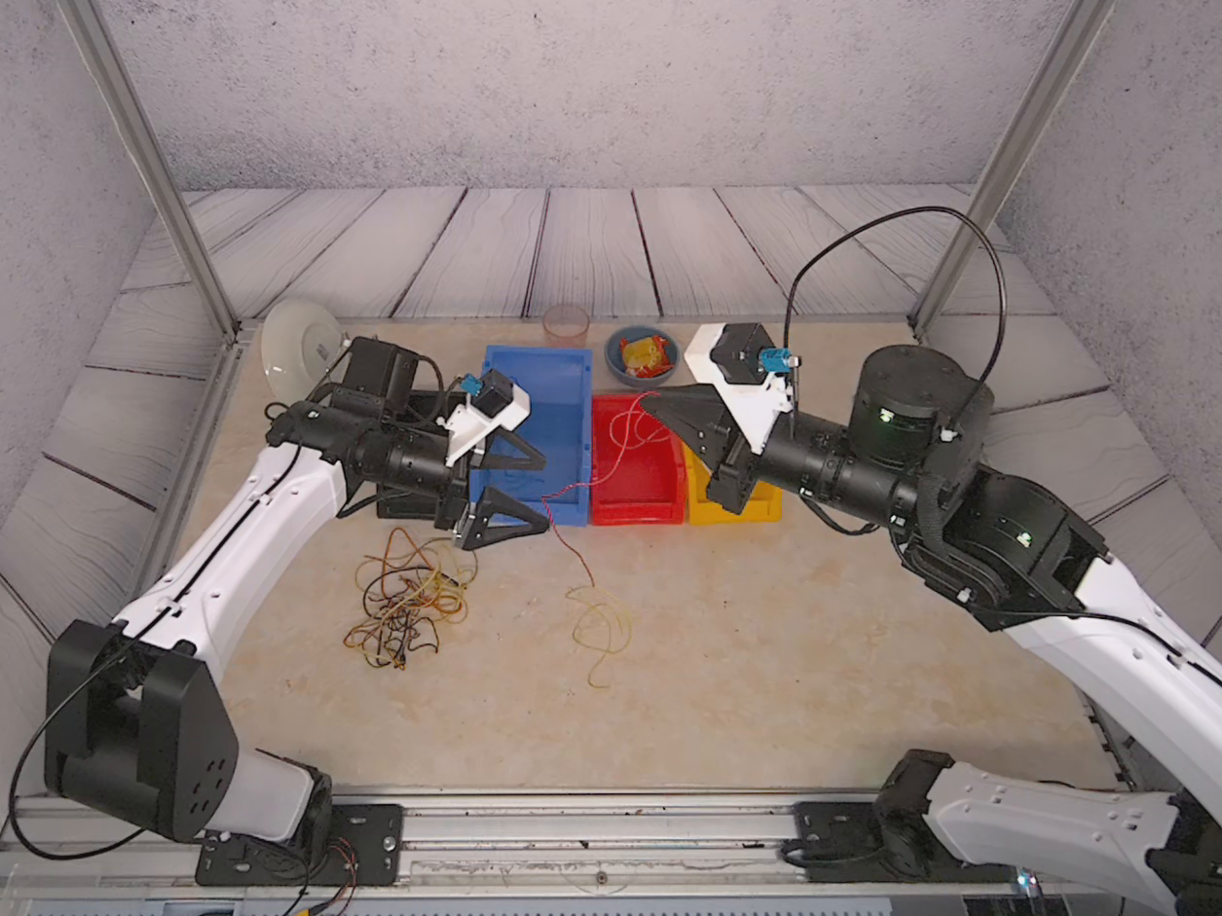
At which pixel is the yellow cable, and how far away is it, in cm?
(627, 581), 94.8 cm
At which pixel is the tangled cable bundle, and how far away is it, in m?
(407, 594), 0.904 m
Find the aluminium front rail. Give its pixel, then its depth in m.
(513, 857), 0.745 m
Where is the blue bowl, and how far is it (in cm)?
(650, 355), 113.6 cm
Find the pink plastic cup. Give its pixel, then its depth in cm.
(563, 327), 114.7 cm
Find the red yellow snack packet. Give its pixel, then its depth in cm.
(650, 354), 113.6 cm
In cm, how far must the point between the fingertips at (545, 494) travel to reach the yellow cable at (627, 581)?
30.0
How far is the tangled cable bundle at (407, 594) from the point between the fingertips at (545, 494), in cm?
29.7
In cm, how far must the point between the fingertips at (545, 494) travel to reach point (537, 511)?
3.7
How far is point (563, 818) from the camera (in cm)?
77.2
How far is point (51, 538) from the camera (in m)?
0.826
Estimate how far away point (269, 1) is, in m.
0.882
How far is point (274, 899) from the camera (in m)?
0.715
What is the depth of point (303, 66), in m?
0.941
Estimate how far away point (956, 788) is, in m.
0.622
